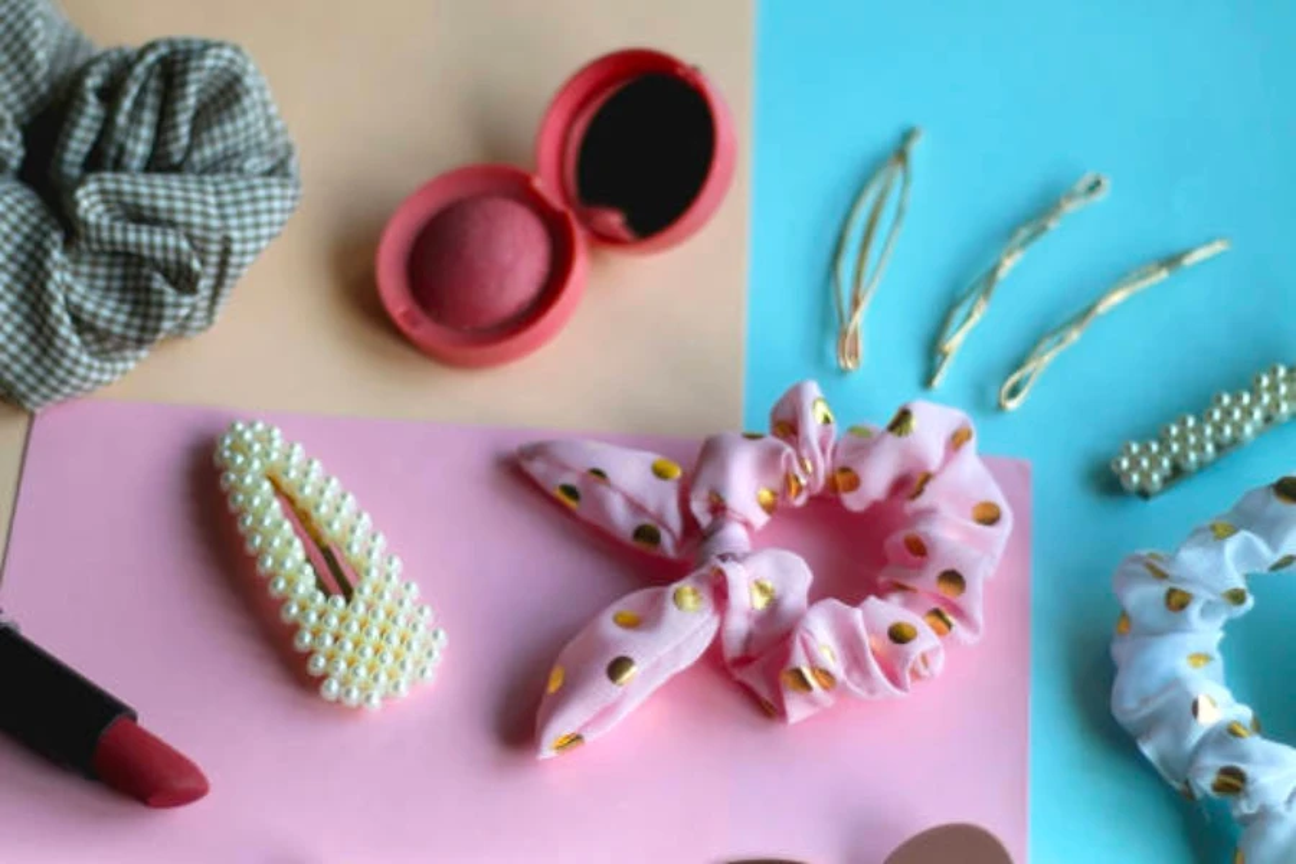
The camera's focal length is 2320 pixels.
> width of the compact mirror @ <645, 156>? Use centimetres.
3.7cm
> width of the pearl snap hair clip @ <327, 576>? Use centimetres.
2.6cm
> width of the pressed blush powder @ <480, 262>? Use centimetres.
3.2cm
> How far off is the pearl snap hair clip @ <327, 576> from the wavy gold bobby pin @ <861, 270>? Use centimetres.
13.6cm
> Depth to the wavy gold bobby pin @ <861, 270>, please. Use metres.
0.518m
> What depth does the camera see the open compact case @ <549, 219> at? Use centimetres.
51.3cm
